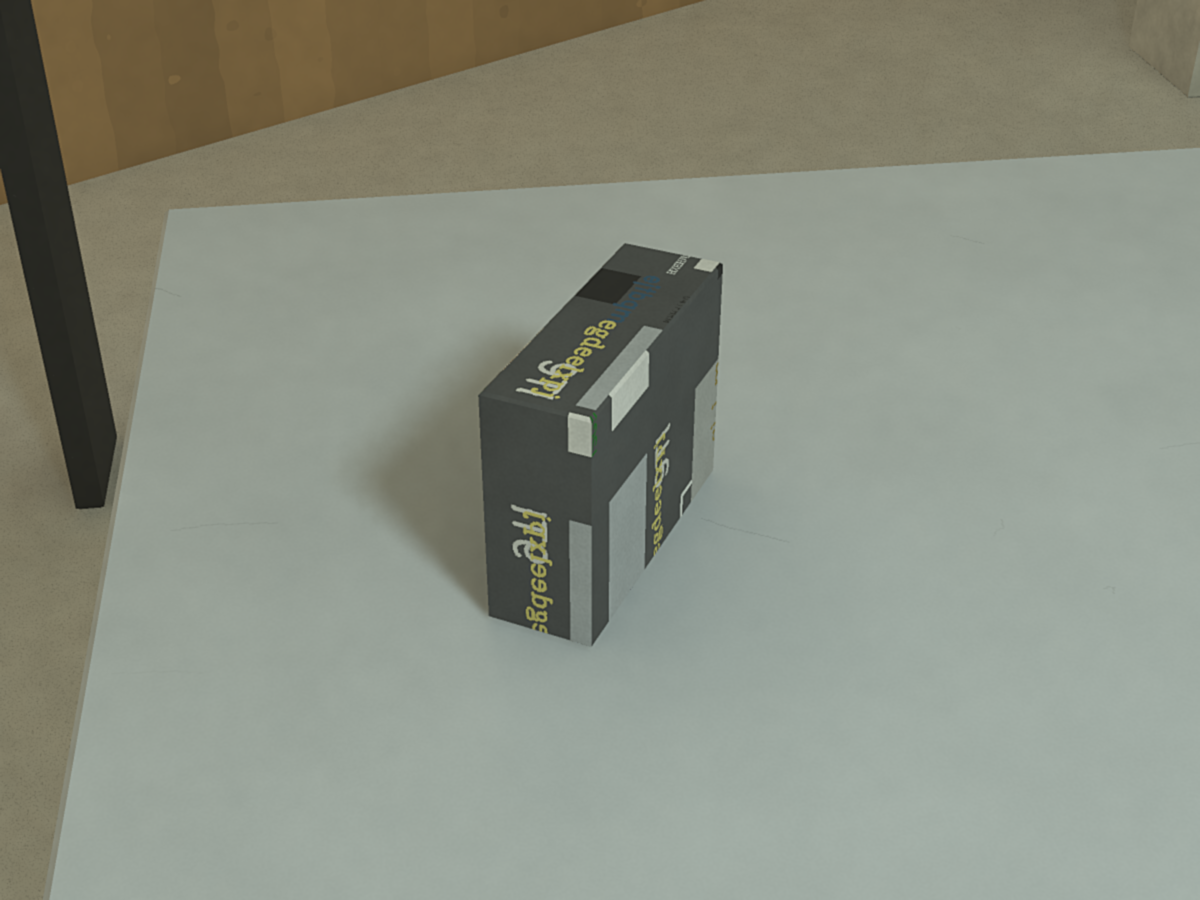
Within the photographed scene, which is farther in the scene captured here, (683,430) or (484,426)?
(683,430)

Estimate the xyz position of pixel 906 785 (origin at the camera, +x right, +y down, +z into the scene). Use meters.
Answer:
(0.069, 0.076, 0.367)

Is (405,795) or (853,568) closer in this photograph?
(405,795)

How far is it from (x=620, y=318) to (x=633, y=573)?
6.7 cm

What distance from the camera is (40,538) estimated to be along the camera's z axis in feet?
5.706

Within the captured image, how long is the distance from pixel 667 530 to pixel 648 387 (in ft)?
0.187

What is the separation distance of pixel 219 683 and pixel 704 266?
0.536 feet

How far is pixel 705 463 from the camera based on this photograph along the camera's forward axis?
0.460 meters

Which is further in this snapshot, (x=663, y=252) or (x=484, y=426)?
(x=663, y=252)

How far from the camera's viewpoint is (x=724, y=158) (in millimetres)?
2565

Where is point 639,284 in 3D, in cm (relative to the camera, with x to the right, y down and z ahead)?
(1.0, -4.3, 42.1)

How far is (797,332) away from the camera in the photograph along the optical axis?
1.762ft

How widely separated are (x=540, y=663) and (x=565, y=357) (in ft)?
0.249

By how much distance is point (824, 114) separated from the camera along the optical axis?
2.714m

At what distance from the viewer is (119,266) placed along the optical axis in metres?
2.258

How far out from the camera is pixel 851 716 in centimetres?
38.5

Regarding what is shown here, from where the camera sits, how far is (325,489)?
1.517 feet
